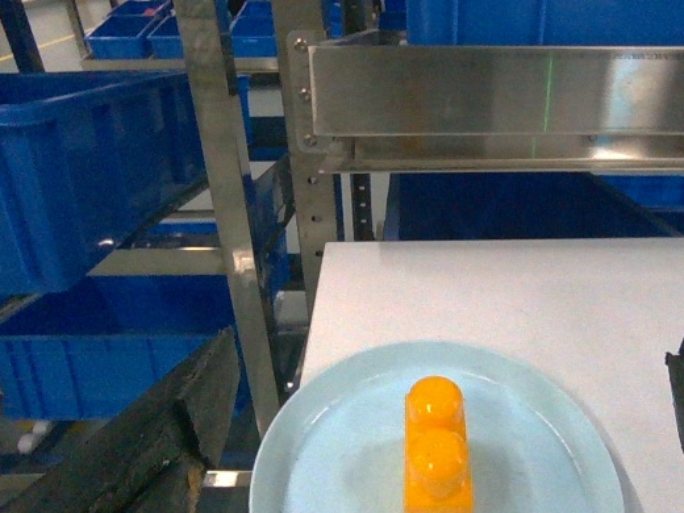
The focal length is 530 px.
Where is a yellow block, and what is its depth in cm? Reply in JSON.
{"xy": [437, 464], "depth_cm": 22.7}
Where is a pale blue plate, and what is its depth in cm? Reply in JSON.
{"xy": [330, 464], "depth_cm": 28.7}
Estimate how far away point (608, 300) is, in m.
0.419
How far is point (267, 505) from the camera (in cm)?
25.8
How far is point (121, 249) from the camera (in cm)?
61.9
